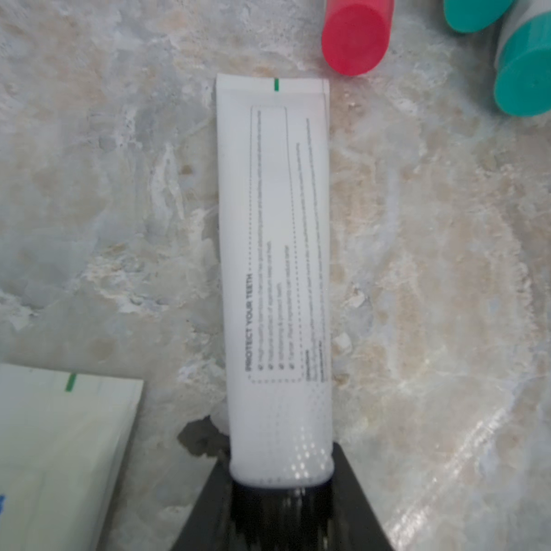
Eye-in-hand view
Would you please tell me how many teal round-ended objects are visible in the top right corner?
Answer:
There are two teal round-ended objects.
3 inches wide hole, the toothpaste tube seen at (274, 266) pass or not
Reply YES or NO.
Answer:
YES
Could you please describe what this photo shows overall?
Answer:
A white toothpaste tube with printed text lies on a mottled, stone-like surface, with its dark end between black gripper fingers. Part of another pale tube is visible at the lower left. Some brightly coloured round-ended objects sit along the top edge.
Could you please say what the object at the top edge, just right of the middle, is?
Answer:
A red cylindrical object
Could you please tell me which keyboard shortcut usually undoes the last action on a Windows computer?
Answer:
Ctrl+Z
What depth would a depth sensor at the camera report for the red-capped tube seen at (356, 36)? Roughly is fine. Reply in plain English.
Answer:
Somewhere near 5 inches.
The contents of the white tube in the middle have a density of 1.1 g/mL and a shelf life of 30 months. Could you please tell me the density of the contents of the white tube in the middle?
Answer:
1.1 g/mL
